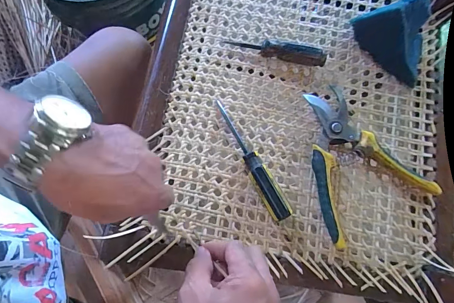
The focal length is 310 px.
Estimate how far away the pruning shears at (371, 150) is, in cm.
36.4
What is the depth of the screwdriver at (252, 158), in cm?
37.0
